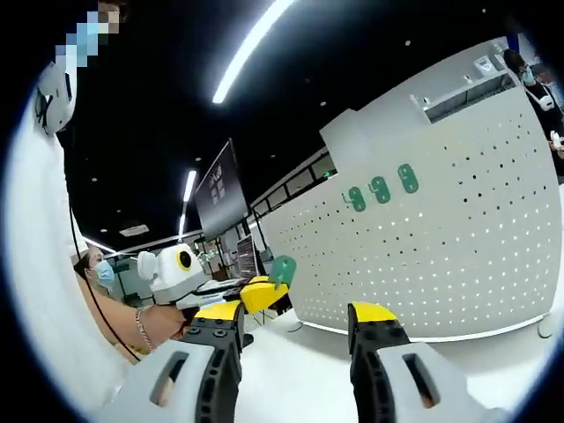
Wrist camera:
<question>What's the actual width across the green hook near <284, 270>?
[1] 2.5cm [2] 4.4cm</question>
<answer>1</answer>
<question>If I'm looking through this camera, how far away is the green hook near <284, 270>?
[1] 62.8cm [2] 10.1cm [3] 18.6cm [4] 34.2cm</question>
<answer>3</answer>
